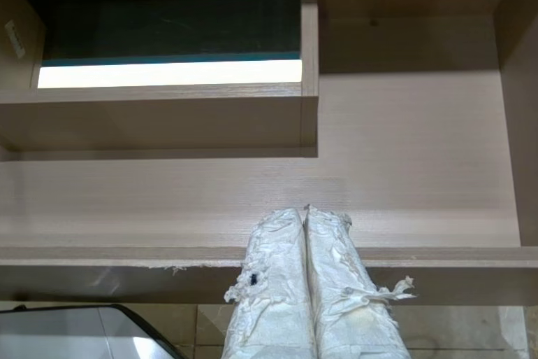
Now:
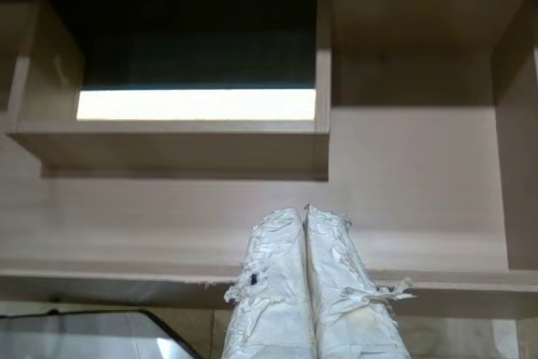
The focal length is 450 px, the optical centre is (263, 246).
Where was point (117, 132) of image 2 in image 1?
[76, 102]
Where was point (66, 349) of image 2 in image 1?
[30, 350]
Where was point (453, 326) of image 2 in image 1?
[457, 315]
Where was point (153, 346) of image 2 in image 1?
[129, 346]
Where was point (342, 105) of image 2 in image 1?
[331, 72]
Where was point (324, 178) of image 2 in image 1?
[313, 153]
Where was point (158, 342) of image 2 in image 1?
[134, 341]
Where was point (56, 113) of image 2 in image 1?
[11, 86]
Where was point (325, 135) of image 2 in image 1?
[314, 101]
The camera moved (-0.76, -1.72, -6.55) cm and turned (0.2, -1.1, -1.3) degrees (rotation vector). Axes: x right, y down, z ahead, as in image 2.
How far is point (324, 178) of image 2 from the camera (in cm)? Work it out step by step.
Same point in image 1: (313, 153)
Lens distortion: small
Without the rotation = (313, 153) rotated by (-0.2, 1.1, 1.3) degrees = (324, 156)
Shift in y = 156 - 178 = -22 px
Pixels from centre = 156 - 246 = -90 px
Depth = (focal length * move down - pixels from centre * move ahead) / shift = (450 * (-1.72) - (-90) * (-6.55)) / (-22) = (-774 - 589.5) / (-22) = -1363.5 / (-22) = 62.0 cm
